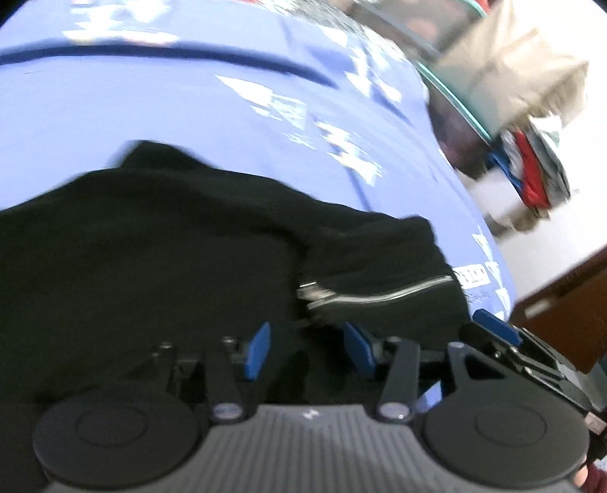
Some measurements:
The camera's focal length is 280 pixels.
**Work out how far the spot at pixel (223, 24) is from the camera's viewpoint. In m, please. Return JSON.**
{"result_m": 0.351}

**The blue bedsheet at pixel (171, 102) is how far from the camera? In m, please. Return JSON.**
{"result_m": 0.270}

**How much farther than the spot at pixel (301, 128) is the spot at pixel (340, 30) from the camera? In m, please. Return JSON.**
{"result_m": 0.171}

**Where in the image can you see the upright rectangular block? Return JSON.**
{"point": null}

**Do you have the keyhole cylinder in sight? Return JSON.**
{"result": false}

